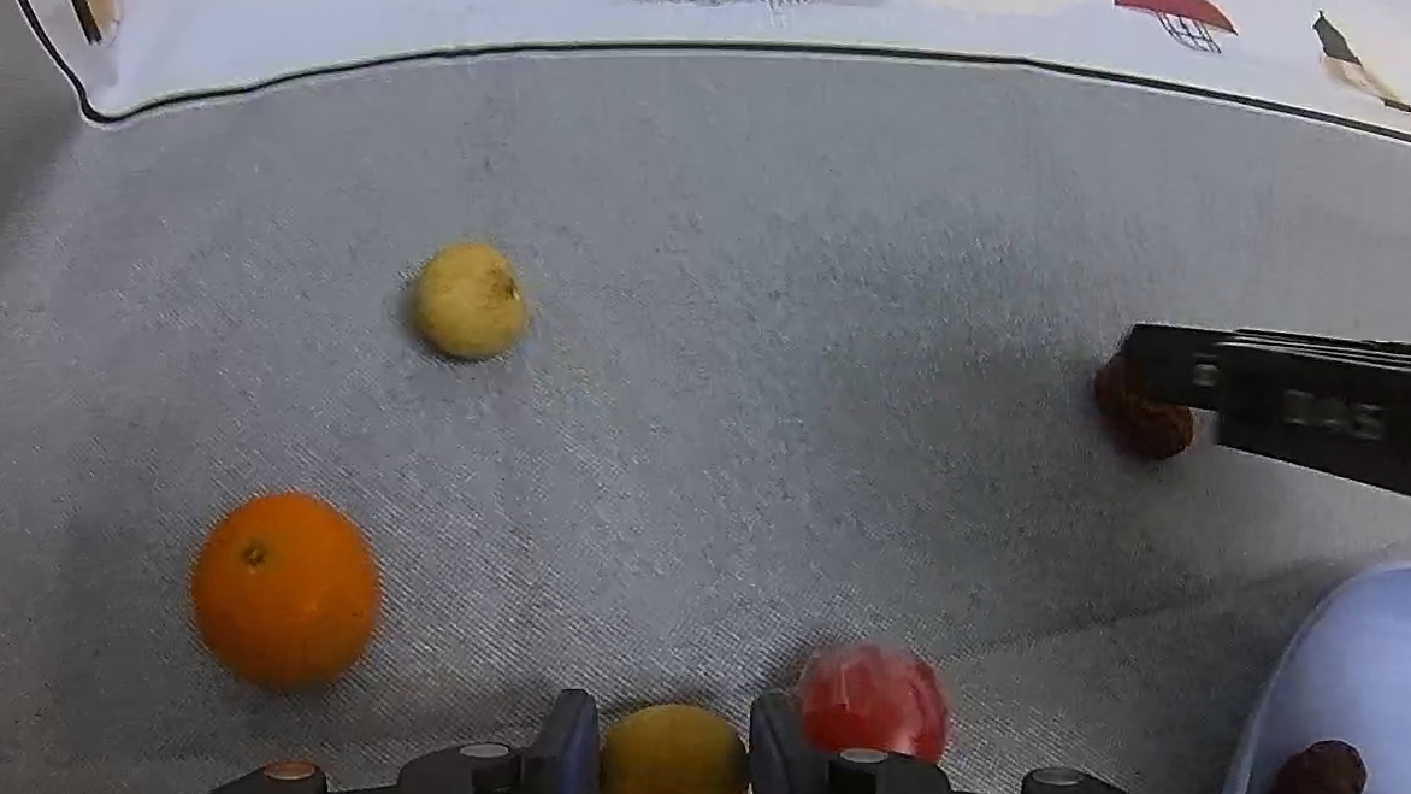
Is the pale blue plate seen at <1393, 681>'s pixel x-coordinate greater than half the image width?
yes

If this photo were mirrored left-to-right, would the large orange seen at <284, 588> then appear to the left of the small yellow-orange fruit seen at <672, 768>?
no

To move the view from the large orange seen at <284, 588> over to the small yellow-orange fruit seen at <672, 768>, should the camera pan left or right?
right

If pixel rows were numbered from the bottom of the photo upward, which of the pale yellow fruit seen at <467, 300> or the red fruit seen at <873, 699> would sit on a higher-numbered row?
the pale yellow fruit

